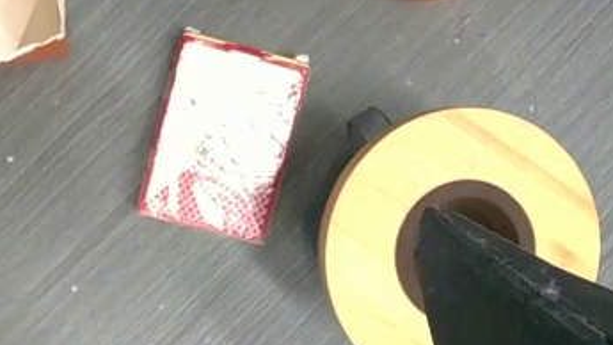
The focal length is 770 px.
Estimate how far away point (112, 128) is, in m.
0.39
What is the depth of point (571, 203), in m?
0.32
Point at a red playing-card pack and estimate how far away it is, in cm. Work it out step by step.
Location: (235, 96)
Edges: (200, 228), (247, 47)
Size in pixels = √((247 - 200)² + (228 - 47)²) = 187 px
Real size ≈ 9.1 cm
Distance = focal length × real size / size in pixels = 770 × 9.1 / 187 = 37.5 cm
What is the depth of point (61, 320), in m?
0.39
